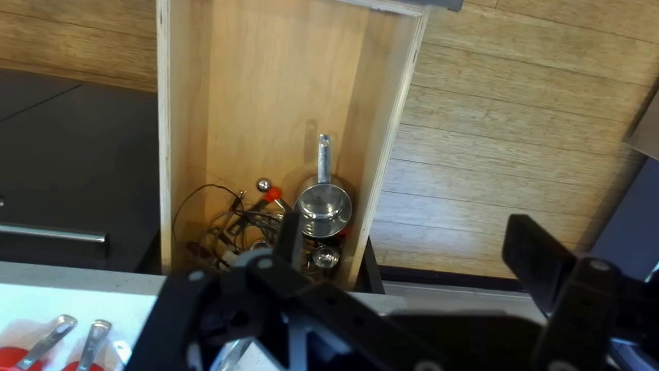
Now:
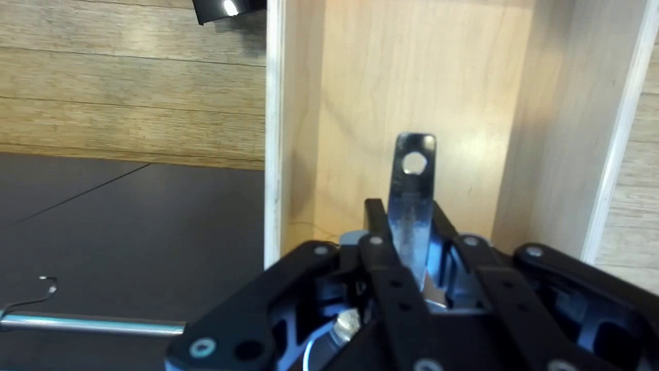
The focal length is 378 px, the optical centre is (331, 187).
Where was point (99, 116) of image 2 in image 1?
[25, 28]
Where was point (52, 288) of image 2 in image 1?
[1, 203]
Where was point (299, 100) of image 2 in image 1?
[191, 82]
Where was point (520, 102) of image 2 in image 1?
[354, 98]
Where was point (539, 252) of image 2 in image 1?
on the gripper
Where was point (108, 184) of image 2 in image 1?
[39, 105]
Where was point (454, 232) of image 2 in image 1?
on the gripper
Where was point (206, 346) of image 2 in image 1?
on the gripper
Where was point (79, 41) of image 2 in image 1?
out of view
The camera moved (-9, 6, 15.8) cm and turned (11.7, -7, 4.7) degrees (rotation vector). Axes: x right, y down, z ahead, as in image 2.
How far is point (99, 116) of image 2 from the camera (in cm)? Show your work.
Match in image 1: (25, 28)
Lens distortion: small
With the camera's turn undone = (25, 28) rotated by (-11.7, 7, -4.7) degrees = (101, 142)
Parallax in y = 142 - 116 = 26 px
Pixels from centre = 142 - 187 = -45 px
Depth = (focal length × move down - pixels from centre × move ahead) / parallax = (378 × 6 - (-45) × 15.8) / 26 = (2268 - (-711)) / 26 = 2979 / 26 = 114.6 cm
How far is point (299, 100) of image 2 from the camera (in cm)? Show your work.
Match in image 1: (191, 82)
Lens distortion: small
With the camera's turn undone = (191, 82) rotated by (-11.7, 7, -4.7) degrees = (241, 173)
Parallax in y = 173 - 100 = 73 px
Pixels from centre = 173 - 187 = -14 px
Depth = (focal length × move down - pixels from centre × move ahead) / parallax = (378 × 6 - (-14) × 15.8) / 73 = (2268 - (-221.2)) / 73 = 2489.2 / 73 = 34.1 cm
